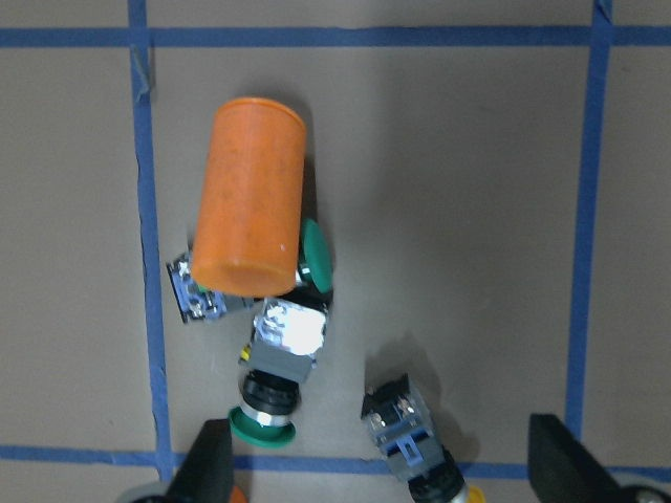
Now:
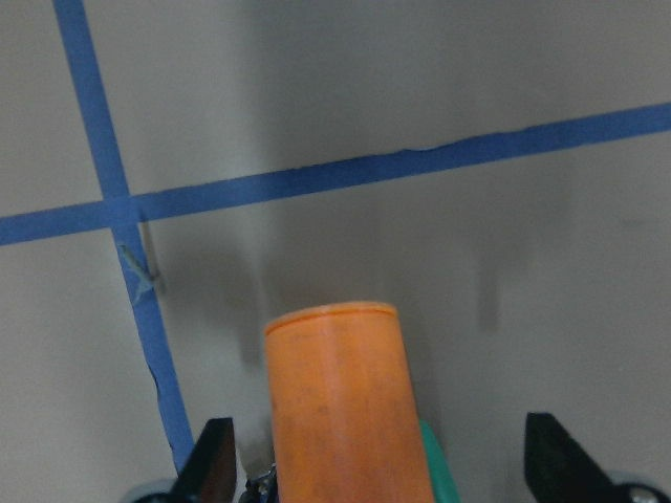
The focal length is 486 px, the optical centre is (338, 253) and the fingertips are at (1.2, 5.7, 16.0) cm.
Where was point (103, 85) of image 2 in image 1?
out of view
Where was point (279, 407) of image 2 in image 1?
[210, 154]
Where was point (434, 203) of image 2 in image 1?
[350, 68]
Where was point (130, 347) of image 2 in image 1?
[125, 135]
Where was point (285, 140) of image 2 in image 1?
[255, 7]
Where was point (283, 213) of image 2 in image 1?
[247, 58]
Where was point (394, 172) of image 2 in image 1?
[325, 41]
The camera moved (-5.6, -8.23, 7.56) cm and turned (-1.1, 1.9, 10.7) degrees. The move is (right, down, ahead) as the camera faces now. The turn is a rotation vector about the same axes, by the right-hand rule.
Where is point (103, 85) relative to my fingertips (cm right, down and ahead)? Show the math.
Match in image 1: out of view, so can't triangulate
Depth: about 16.9 cm
Right of the camera = (x - centre x) * depth / focal length = (103 - 338) * 16.9 / 486 = -8.2 cm
Down from the camera = (y - centre y) * depth / focal length = (85 - 253) * 16.9 / 486 = -5.8 cm
Offset = (right, down, depth) - fingertips = (-8.2, -5.8, 16.9) - (1.2, 5.7, 16.0) = (-9.4, -11.5, 0.9) cm
Between the fingers? no
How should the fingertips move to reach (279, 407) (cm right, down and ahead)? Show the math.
Match in image 1: (210, 154)
Lens distortion: small
Corrected for the turn = (210, 154) rotated by (1.1, -1.9, -10.7) degrees = (175, 171)
Disparity in y = 171 - 407 = -236 px
Pixels from centre = 171 - 253 = -82 px
Depth = (focal length * move down - pixels from centre * move ahead) / disparity = (486 * (-8.23) - (-82) * 7.56) / (-236) = (-3999.78 - (-619.92)) / (-236) = -3379.86 / (-236) = 14.3 cm
Right of the camera = (x - centre x) * depth / focal length = (279 - 338) * 14.3 / 486 = -1.7 cm
Down from the camera = (y - centre y) * depth / focal length = (407 - 253) * 14.3 / 486 = 4.5 cm
Offset = (right, down, depth) - fingertips = (-1.7, 4.5, 14.3) - (1.2, 5.7, 16.0) = (-2.9, -1.2, -1.7) cm
Between the fingers? maybe
